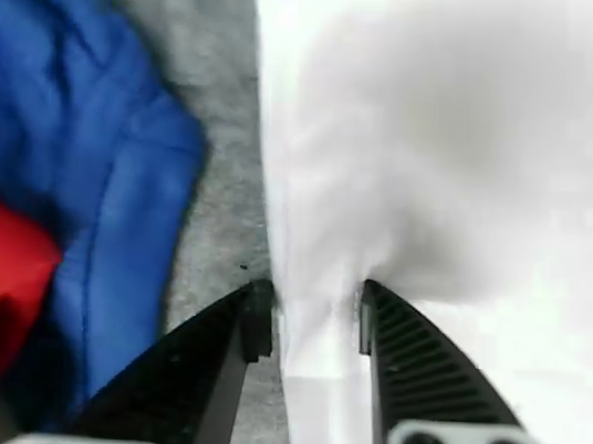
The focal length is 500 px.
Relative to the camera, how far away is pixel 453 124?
0.338 feet

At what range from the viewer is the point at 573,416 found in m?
0.155

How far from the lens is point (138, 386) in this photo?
91 mm

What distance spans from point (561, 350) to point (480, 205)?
57 millimetres

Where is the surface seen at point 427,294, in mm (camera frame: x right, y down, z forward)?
(34, 19, 132)

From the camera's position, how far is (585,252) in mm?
122

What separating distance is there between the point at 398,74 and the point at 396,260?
0.049m

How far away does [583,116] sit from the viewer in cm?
9.9

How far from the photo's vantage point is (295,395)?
0.145 meters

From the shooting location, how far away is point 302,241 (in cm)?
11.9

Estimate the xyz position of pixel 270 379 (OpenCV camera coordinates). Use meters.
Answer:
(-0.007, 0.045, 0.145)

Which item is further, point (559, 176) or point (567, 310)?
point (567, 310)

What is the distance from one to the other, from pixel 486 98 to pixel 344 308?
6.1 cm

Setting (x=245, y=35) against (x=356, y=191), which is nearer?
(x=245, y=35)

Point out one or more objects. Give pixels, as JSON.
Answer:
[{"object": "blue shirt", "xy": [71, 109]}]

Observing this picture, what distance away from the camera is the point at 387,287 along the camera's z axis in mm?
131

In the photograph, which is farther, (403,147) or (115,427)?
(403,147)

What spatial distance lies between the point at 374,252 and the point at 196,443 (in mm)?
63
